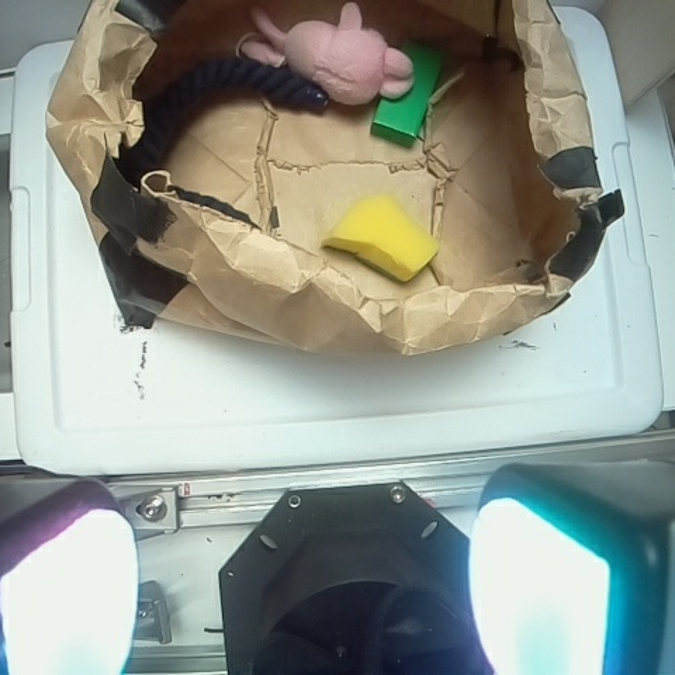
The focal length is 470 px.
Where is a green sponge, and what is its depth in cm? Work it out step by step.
Location: (409, 94)
Endpoints: (391, 141), (427, 46)
Size in the image = sqrt((427 - 391)^2 + (141 - 46)^2) = 102 px
Actual size: about 6.5 cm
Depth = focal length * actual size / size in the image = 470 * 6.5 / 102 = 30.0 cm
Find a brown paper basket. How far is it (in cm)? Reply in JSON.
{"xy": [286, 301], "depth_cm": 18.8}
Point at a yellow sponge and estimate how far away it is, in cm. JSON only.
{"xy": [383, 236], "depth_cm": 27.1}
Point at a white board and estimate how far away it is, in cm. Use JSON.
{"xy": [326, 401], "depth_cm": 28.8}
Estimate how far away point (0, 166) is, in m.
0.359
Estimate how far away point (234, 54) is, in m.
0.301
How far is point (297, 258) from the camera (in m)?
0.182
